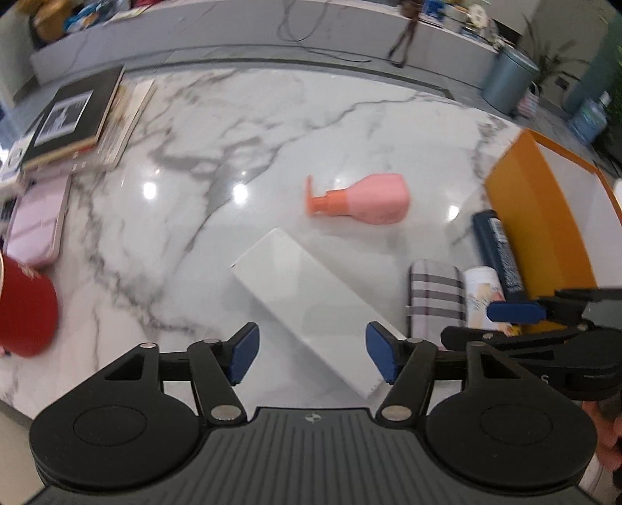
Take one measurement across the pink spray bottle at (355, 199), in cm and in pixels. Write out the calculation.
Physical span: about 10.2 cm
Opposite edges: (306, 201), (410, 198)
Apparent span = sqrt((410 - 306)^2 + (201 - 198)^2) = 104 px
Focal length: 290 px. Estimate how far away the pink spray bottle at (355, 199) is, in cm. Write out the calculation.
Depth = focal length * physical span / apparent span = 290 * 10.2 / 104 = 28.4 cm
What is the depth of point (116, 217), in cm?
27.2
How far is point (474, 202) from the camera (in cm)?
34.3
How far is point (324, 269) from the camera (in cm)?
24.1
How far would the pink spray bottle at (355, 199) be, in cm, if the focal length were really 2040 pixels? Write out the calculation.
Depth = focal length * physical span / apparent span = 2040 * 10.2 / 104 = 200.1 cm
